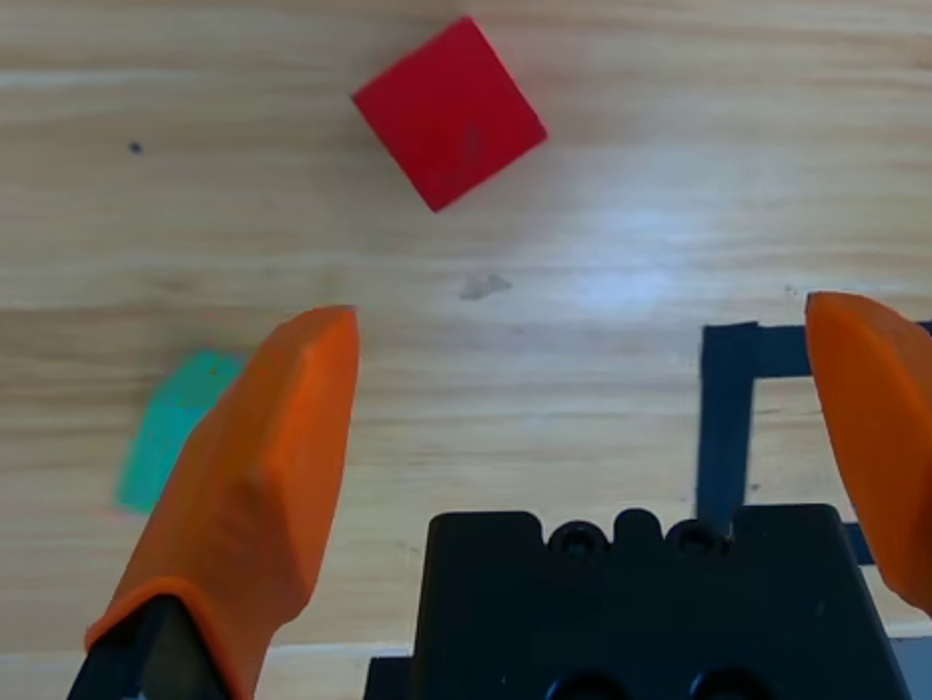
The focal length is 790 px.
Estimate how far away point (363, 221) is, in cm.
26.4
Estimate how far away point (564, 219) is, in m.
0.267
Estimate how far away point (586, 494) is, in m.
0.296
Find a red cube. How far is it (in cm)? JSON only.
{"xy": [449, 113], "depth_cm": 21.8}
